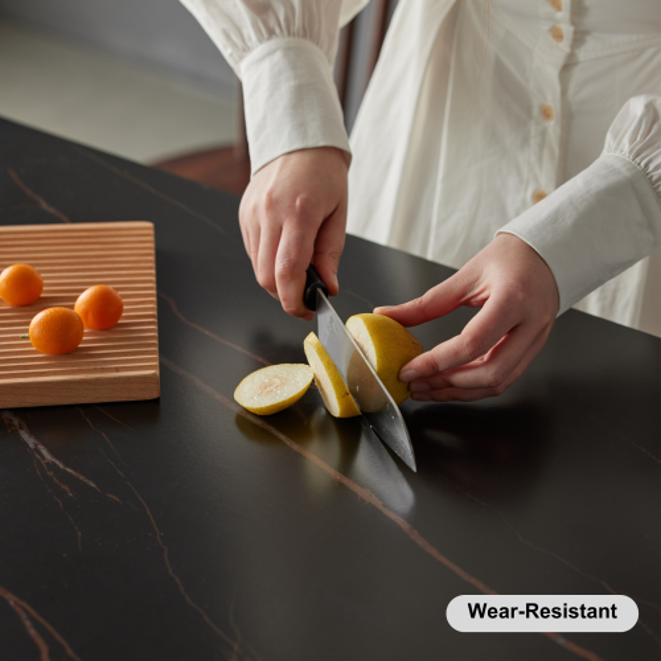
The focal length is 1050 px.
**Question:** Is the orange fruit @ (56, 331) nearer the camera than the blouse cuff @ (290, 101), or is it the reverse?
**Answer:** orange fruit

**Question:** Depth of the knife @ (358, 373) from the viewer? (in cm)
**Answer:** 83.3

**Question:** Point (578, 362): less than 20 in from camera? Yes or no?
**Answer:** no

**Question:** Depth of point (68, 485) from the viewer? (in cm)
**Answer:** 78.8

